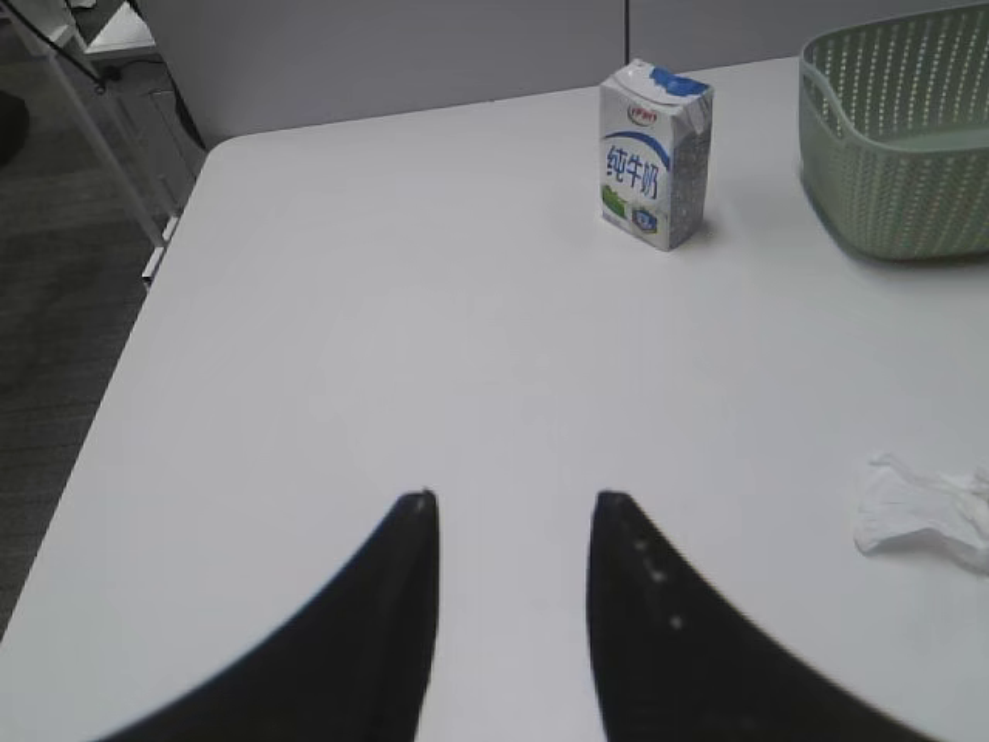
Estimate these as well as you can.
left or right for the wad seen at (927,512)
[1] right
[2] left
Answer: [1]
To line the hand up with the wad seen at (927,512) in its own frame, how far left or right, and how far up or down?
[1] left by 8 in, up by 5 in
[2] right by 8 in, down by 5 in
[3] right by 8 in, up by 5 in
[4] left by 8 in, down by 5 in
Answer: [2]
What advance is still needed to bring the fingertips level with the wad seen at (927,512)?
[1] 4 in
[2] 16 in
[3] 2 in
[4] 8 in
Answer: [4]
